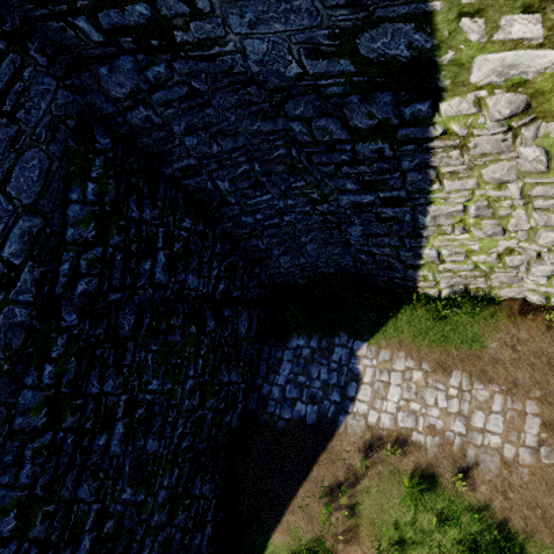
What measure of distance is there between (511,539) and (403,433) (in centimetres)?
253

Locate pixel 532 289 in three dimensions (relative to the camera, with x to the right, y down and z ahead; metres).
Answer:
(5.49, 0.25, 8.90)

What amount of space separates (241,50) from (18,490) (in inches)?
298

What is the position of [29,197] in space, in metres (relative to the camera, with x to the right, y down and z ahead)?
(-3.88, -1.31, 7.18)

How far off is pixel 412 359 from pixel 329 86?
21.4 ft

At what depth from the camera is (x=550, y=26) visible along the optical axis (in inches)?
164

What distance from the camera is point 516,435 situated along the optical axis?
28.5 feet

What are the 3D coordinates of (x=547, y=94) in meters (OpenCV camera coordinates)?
(3.51, -2.36, 5.06)

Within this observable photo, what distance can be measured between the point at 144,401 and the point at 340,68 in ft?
23.4

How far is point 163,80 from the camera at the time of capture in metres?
6.85

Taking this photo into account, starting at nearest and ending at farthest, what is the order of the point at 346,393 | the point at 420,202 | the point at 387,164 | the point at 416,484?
the point at 387,164, the point at 420,202, the point at 416,484, the point at 346,393

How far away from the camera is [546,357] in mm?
8811

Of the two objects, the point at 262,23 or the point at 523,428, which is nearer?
the point at 262,23

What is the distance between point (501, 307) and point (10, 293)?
9452mm

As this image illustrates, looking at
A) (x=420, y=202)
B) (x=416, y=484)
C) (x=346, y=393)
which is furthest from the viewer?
(x=346, y=393)

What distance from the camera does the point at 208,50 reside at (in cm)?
614

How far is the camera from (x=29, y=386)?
7.63m

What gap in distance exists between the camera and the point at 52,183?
7.45m

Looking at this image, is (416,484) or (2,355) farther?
(416,484)

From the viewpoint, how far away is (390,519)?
937 cm

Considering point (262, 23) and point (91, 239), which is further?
point (91, 239)

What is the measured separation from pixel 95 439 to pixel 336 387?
5053mm

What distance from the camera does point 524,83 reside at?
501 cm
